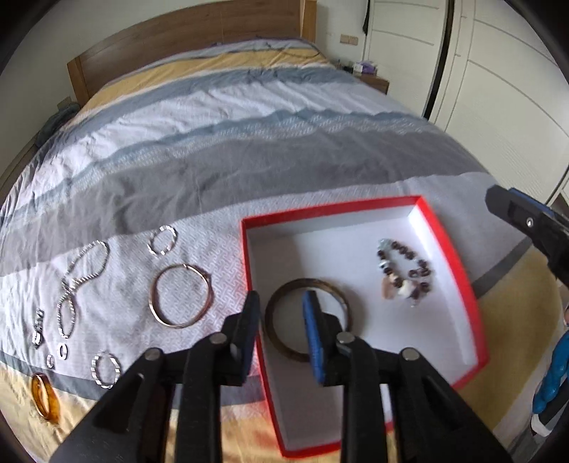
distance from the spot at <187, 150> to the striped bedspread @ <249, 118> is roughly 155 mm
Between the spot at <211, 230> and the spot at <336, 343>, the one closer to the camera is the spot at <336, 343>.
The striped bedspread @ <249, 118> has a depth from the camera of 405 mm.
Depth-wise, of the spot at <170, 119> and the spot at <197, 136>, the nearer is the spot at <197, 136>.
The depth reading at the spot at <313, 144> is 332 mm.
